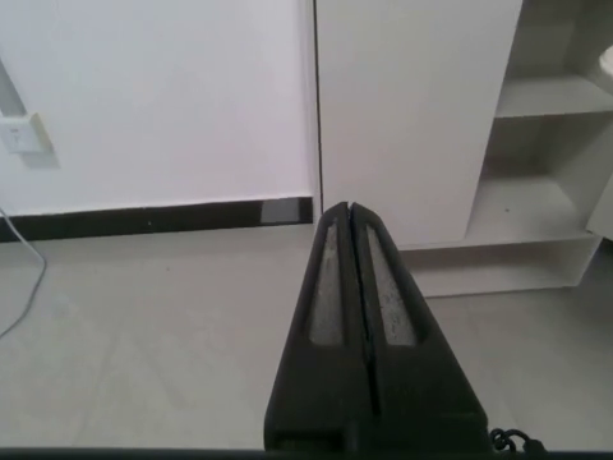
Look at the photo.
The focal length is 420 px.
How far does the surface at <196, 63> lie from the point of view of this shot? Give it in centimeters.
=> 66 cm
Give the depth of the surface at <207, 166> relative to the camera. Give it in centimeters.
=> 77 cm
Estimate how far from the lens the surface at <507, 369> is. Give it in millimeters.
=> 591 mm
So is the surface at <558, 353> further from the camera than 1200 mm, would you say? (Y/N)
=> N
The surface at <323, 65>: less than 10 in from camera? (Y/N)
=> N
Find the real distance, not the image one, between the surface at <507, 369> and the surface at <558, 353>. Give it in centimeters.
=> 9 cm
